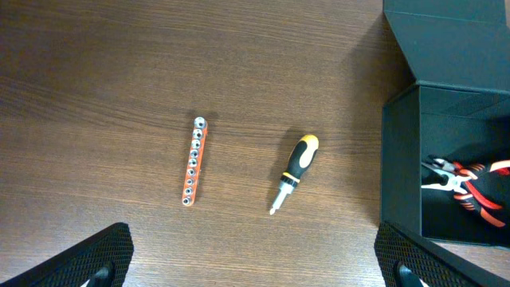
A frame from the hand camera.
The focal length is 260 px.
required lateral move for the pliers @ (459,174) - right
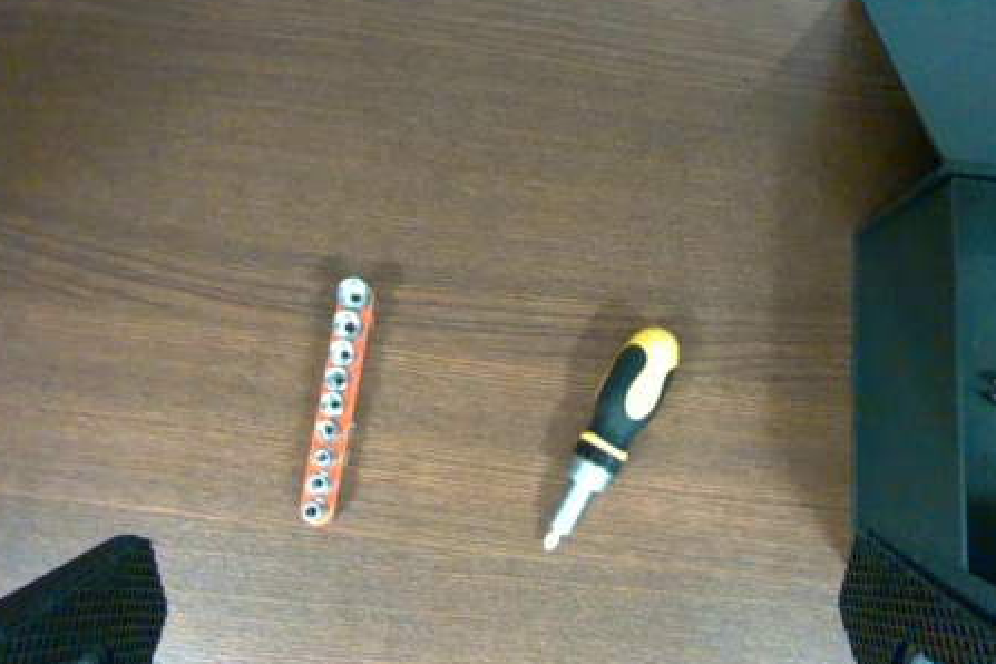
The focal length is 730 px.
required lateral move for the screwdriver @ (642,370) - right
